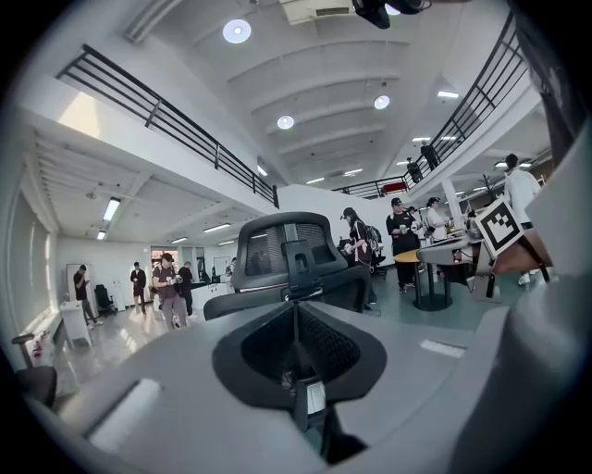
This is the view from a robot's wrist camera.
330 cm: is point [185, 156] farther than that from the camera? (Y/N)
N
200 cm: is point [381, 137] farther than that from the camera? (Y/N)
Y
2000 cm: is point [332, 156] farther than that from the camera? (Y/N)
N
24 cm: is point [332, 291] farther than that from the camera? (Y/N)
Y
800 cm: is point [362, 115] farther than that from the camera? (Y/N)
N
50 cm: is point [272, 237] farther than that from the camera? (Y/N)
N
